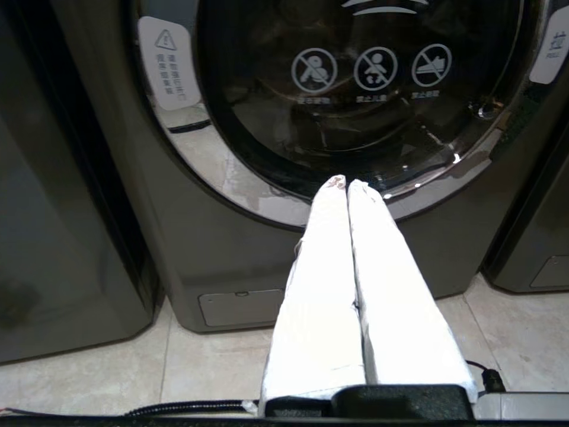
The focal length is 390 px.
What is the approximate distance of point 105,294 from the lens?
703 millimetres

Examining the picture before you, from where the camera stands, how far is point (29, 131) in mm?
492

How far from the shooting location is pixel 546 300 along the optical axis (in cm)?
85.2

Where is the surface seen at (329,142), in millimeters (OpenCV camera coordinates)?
(61, -96, 525)

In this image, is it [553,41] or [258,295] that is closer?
[553,41]

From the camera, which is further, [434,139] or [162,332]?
[162,332]

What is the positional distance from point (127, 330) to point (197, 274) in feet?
0.758

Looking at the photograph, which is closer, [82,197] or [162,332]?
[82,197]

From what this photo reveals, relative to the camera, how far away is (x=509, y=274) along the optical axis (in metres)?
0.824

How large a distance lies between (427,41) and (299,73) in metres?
0.157

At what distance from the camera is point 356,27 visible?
43.0cm

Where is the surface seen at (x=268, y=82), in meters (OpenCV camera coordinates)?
(-0.018, -0.154, 0.462)

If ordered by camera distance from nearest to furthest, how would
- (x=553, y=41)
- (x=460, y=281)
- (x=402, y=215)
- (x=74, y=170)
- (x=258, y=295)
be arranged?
(x=553, y=41), (x=74, y=170), (x=402, y=215), (x=258, y=295), (x=460, y=281)

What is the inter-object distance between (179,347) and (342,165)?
0.510m

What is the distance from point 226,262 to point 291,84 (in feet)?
1.048

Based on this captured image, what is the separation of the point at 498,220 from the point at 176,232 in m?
0.573

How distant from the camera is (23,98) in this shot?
0.468m

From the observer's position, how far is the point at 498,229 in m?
0.720

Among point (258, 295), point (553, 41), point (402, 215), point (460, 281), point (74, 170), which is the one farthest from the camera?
point (460, 281)

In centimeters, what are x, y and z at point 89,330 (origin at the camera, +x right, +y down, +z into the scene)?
(-36.7, 22.0, 75.7)

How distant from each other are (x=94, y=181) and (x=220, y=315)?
342 mm

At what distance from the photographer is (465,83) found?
0.499 metres

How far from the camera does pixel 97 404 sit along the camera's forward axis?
0.726m
